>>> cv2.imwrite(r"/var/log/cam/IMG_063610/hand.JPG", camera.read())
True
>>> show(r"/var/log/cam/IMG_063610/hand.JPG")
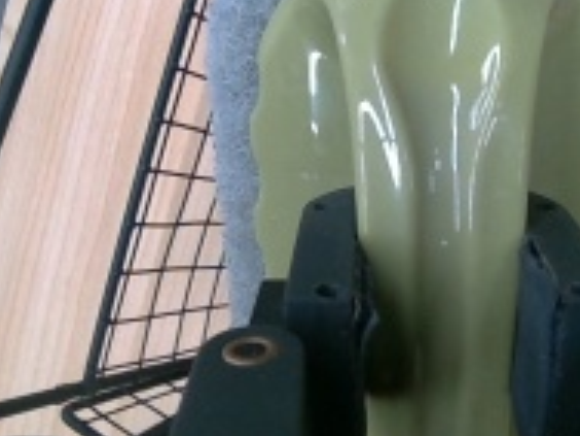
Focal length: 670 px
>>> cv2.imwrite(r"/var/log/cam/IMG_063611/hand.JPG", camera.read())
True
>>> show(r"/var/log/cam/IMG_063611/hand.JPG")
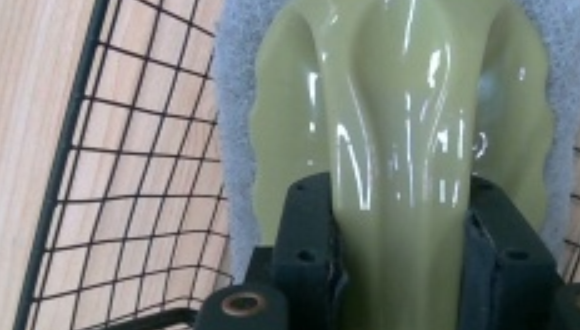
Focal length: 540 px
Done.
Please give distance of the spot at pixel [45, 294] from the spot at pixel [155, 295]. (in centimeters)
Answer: 6.3
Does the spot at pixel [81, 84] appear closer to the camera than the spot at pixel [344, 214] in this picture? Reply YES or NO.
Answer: NO
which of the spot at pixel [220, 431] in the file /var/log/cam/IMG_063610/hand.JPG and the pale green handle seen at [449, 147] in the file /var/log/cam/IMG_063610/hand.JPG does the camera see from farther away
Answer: pale green handle seen at [449, 147] in the file /var/log/cam/IMG_063610/hand.JPG
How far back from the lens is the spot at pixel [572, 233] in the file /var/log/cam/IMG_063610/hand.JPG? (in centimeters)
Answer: 8.5
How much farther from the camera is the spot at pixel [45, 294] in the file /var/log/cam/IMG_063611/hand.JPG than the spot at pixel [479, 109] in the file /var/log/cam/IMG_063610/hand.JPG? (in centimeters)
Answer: 16.5
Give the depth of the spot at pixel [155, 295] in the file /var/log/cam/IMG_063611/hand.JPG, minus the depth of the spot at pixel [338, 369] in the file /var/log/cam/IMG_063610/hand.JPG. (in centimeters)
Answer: 14.2
